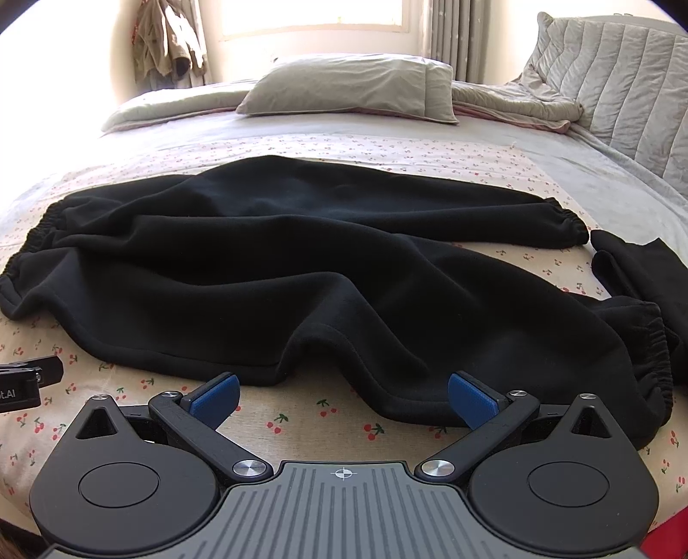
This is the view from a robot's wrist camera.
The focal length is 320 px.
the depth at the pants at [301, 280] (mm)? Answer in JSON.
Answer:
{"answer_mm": 226}
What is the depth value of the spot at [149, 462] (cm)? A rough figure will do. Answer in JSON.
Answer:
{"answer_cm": 5}
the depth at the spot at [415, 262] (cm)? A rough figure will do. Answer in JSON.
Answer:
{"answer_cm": 23}
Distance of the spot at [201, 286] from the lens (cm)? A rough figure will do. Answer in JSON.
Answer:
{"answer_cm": 23}
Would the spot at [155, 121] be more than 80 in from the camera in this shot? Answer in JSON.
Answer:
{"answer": false}
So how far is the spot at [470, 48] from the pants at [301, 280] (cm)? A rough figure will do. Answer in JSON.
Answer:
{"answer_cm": 259}
